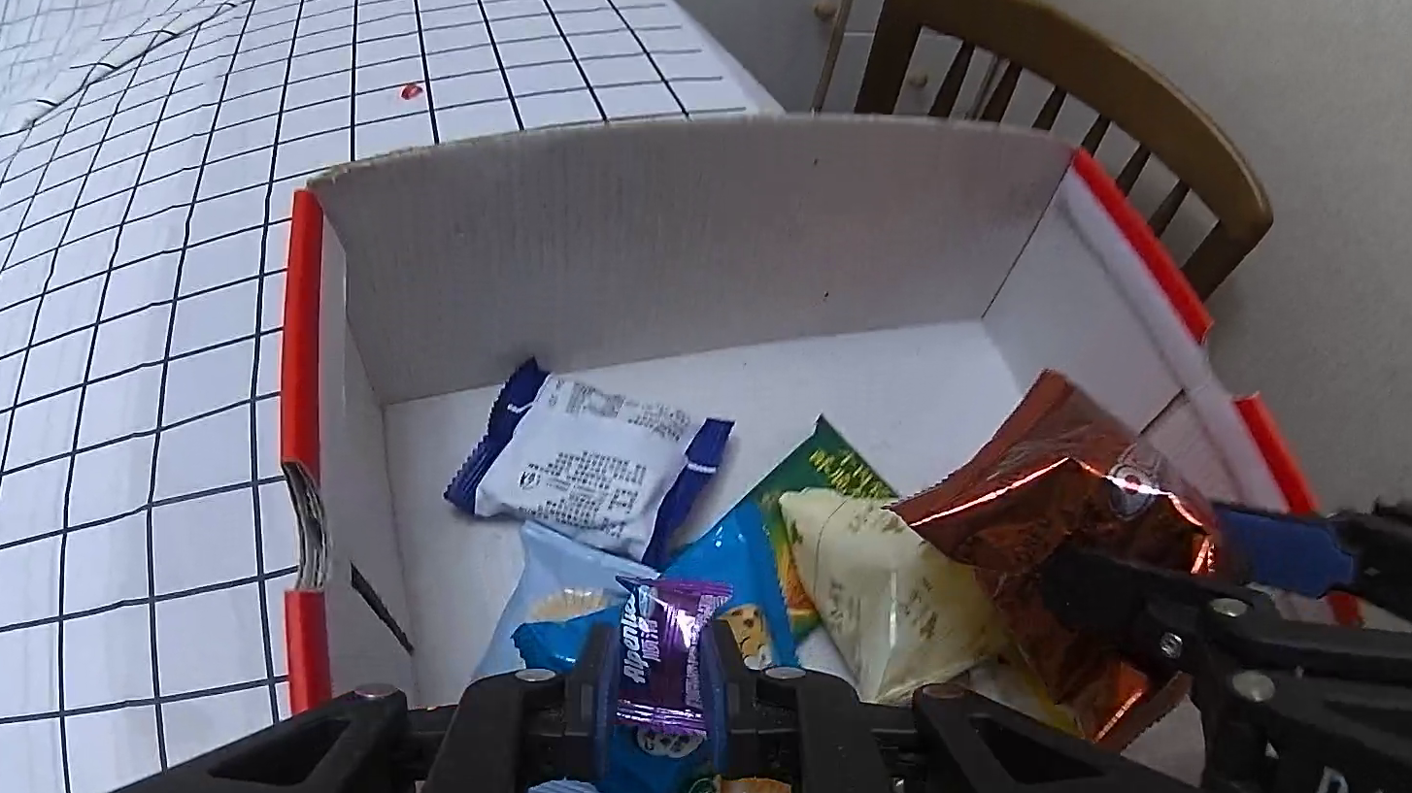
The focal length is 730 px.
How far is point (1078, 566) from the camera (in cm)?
13.4
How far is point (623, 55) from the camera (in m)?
0.423
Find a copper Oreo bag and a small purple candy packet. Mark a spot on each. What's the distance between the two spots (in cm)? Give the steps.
Copper Oreo bag: pixel (1061, 474), depth ≈ 13.8 cm
Small purple candy packet: pixel (662, 676), depth ≈ 15.1 cm
Gap across the image ≈ 9.6 cm
Depth gap = 15.1 − 13.8 = 1.3 cm
Straight-line distance = √(gap across the image² + depth gap²) = √(9.6² + 1.3²) = 9.7 cm
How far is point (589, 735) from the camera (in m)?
0.095
